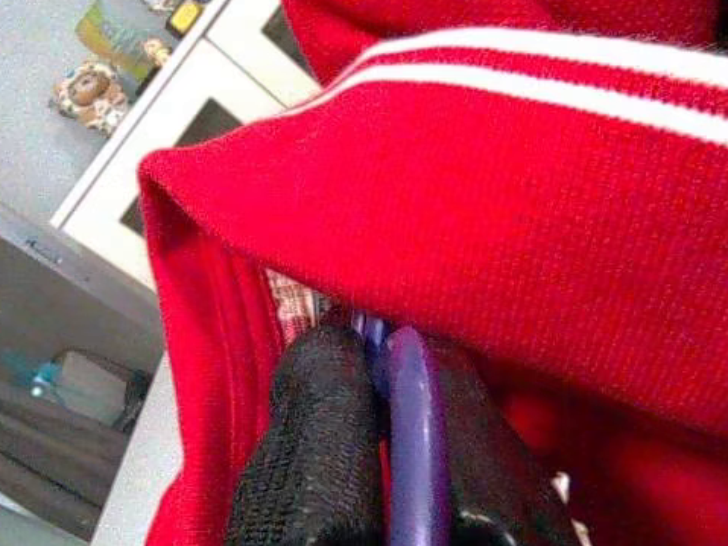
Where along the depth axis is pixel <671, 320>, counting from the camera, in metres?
That's 0.074 metres.

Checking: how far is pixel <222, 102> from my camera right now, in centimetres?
I'd say 97.3 centimetres.

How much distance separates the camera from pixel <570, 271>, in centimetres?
Roughly 7.6 centimetres.

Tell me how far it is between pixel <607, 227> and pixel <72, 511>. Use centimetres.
They're about 125.7 centimetres apart.

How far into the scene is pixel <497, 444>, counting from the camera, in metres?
Roughly 0.067 metres from the viewpoint.

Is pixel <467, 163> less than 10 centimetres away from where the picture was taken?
yes

